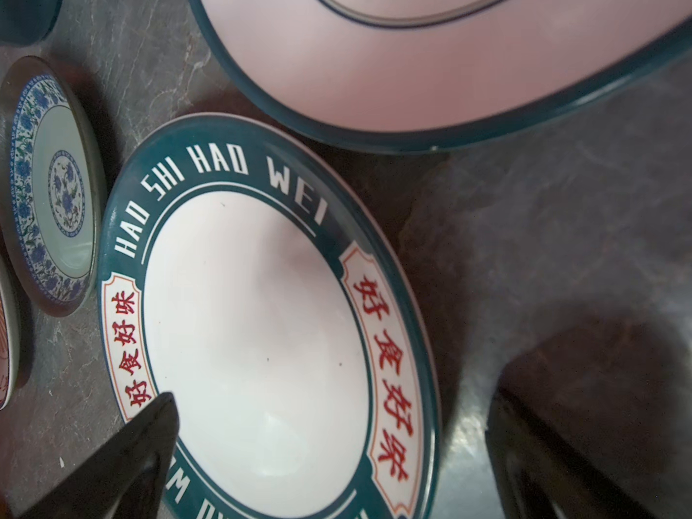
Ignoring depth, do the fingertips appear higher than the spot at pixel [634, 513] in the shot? Yes.
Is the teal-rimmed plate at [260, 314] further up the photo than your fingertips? Yes.
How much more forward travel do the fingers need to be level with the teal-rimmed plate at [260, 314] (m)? 0.046 meters.
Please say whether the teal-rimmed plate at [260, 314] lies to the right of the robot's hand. No.
